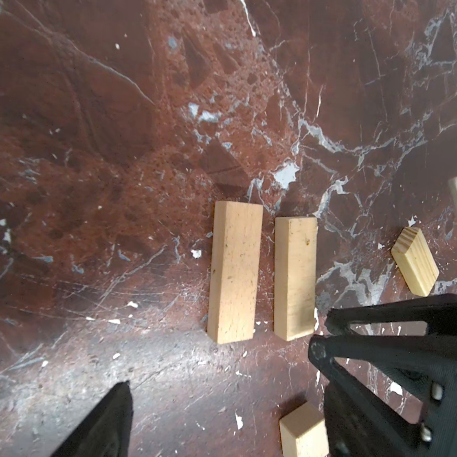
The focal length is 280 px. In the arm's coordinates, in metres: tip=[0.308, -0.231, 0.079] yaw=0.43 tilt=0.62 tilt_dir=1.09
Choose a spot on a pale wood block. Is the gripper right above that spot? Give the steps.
Pale wood block: at (412, 255)
Spot straight below the gripper: (166, 329)
Gap right in the image ≈ 0.217 m
Gap up in the image ≈ 0.026 m
Image right, in the arm's axes = (cos(yaw), sin(yaw)) = (cos(0.43), sin(0.43)) = (0.909, 0.417)
Image up, in the arm's axes = (-sin(yaw), cos(yaw)) = (-0.417, 0.909)
Move = gap right × image right + gap up × image up = 0.217 × (0.909, 0.417) + 0.026 × (-0.417, 0.909) = (0.186, 0.114) m
New position = tip + move = (0.308, -0.231) + (0.186, 0.114) = (0.494, -0.117) m
Distance to move = √(0.186² + 0.114²) = 0.218 m
Lined up (within 0.02 m)? 0.218 ≥ 0.02, so no
